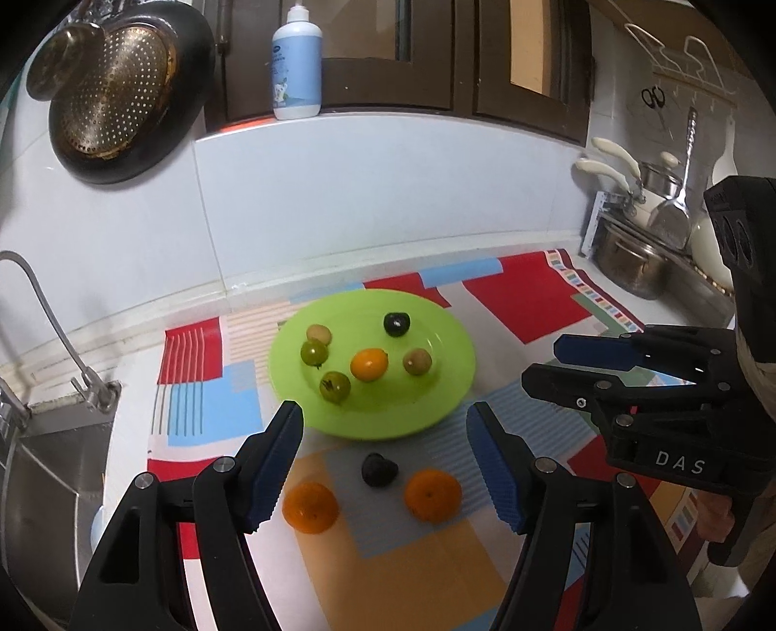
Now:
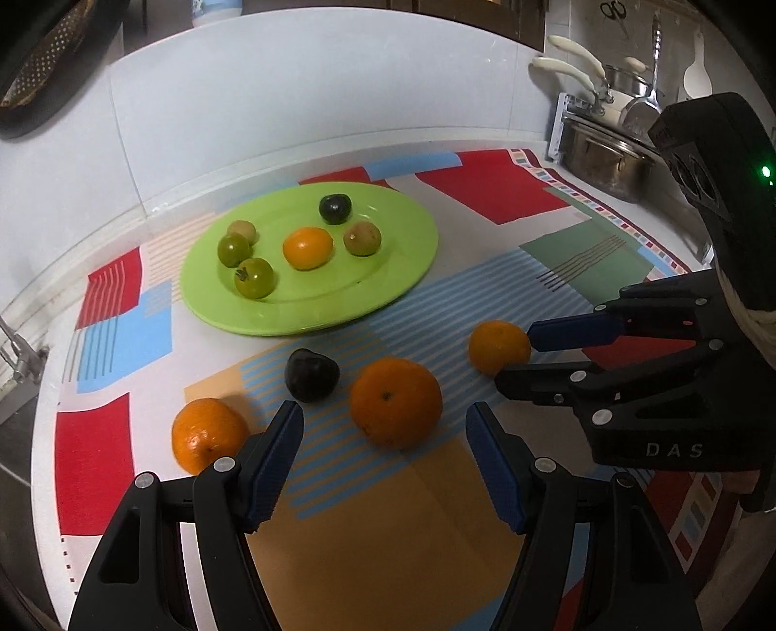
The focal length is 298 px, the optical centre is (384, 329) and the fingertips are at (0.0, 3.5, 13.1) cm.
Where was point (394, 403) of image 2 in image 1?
[434, 499]
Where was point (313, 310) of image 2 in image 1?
[380, 422]
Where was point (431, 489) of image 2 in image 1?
[447, 548]
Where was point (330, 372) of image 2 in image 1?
[393, 470]
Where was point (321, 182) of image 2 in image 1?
[384, 289]
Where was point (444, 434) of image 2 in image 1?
[460, 515]
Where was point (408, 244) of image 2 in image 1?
[452, 365]
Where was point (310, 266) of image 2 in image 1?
[377, 381]
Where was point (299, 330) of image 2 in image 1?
[370, 438]
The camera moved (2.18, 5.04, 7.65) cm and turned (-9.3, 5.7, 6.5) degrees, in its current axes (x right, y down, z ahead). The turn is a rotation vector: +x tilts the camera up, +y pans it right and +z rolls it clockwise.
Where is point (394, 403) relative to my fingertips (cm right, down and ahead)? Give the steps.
Match in image 1: (434, 499)
Lens distortion: too large to triangulate
Estimated depth ≈ 11.6 cm
Right of the camera = (x − centre x) × depth / focal length = (394 − 384) × 11.6 / 298 = 0.4 cm
Down from the camera = (y − centre y) × depth / focal length = (403 − 329) × 11.6 / 298 = 2.9 cm
Offset = (right, down, depth) − fingertips = (0.4, 2.9, 11.6) − (0.0, 3.5, 13.1) = (0.4, -0.6, -1.5) cm
Between the fingers? yes
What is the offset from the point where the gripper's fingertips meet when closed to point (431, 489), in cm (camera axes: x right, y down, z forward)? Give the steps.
Match in image 1: (447, 548)
Lens distortion: too large to triangulate
Estimated depth ≈ 12.0 cm
Right of the camera ≈ 2.1 cm
Down from the camera ≈ 7.3 cm
Offset = (right, down, depth) − fingertips = (2.1, 7.3, 12.0) − (0.0, 3.5, 13.1) = (2.1, 3.8, -1.1) cm
Between the fingers? no
